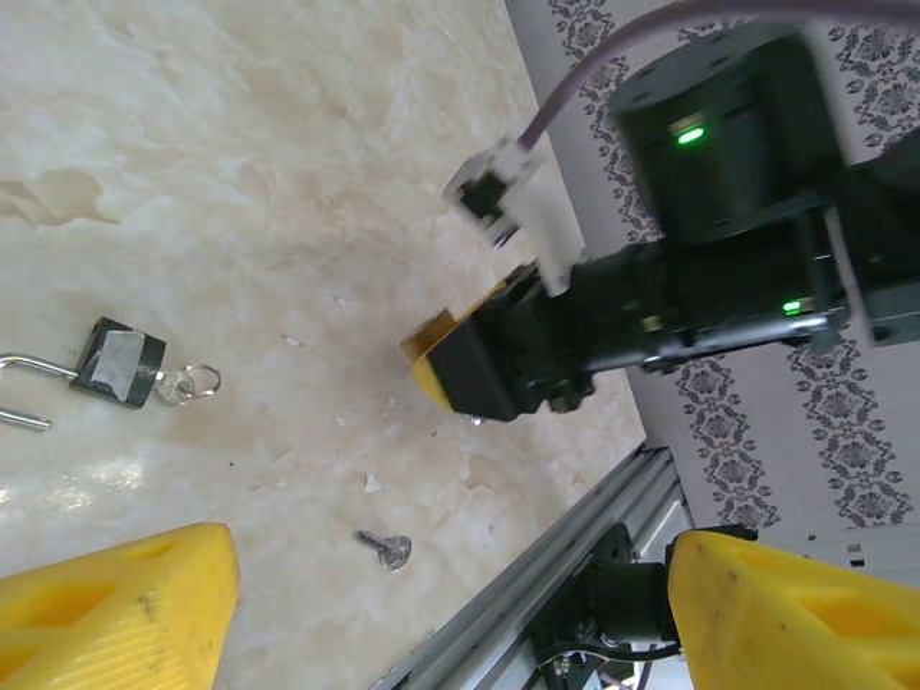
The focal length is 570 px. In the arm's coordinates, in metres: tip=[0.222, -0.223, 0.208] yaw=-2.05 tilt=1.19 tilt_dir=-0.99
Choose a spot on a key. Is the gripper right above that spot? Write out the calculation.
Key: pixel (387, 545)
Spot straight below the gripper: (34, 600)
Error right in the picture ≈ 0.173 m
Error up in the picture ≈ 0.042 m
Picture right, in the arm's axes = (cos(yaw), sin(yaw)) = (cos(-2.05), sin(-2.05)) = (-0.461, -0.887)
Picture up, in the arm's axes = (-sin(yaw), cos(yaw)) = (0.887, -0.461)
Move = error right × picture right + error up × picture up = 0.173 × (-0.461, -0.887) + 0.042 × (0.887, -0.461) = (-0.042, -0.173) m
New position = tip + move = (0.222, -0.223) + (-0.042, -0.173) = (0.180, -0.396) m
Length of the move = √((-0.042)² + (-0.173)²) = 0.178 m
Lined up (within 0.02 m)? 0.178 ≥ 0.02, so no
